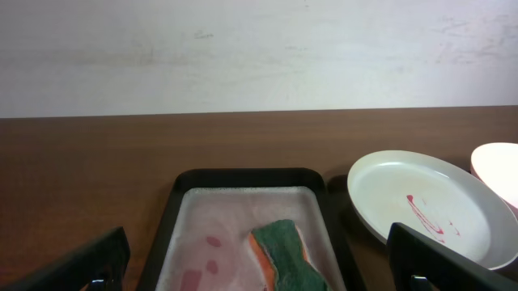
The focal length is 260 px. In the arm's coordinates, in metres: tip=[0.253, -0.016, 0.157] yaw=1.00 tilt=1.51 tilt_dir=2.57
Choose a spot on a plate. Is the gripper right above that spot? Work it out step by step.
Plate: at (410, 189)
Where the gripper would land: below the image
Gap right in the image ≈ 0.210 m
Gap up in the image ≈ 0.217 m
Image right, in the arm's axes = (cos(yaw), sin(yaw)) = (cos(1.00), sin(1.00)) = (0.540, 0.841)
Image up, in the arm's axes = (-sin(yaw), cos(yaw)) = (-0.841, 0.540)
Move = gap right * image right + gap up * image up = 0.210 * (0.540, 0.841) + 0.217 * (-0.841, 0.540) = (-0.069, 0.294) m
New position = tip + move = (0.253, -0.016) + (-0.069, 0.294) = (0.184, 0.278) m
Distance to move = sqrt((-0.069)^2 + 0.294^2) = 0.302 m
Lined up (within 0.02 m)? 0.302 >= 0.02, so no
